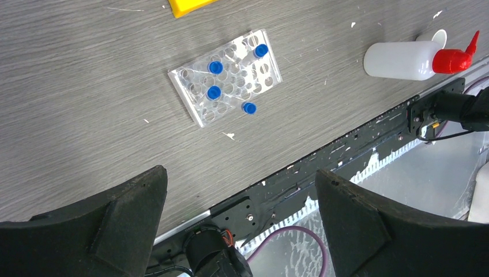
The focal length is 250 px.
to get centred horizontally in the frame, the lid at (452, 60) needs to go left.
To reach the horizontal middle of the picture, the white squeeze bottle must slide left.
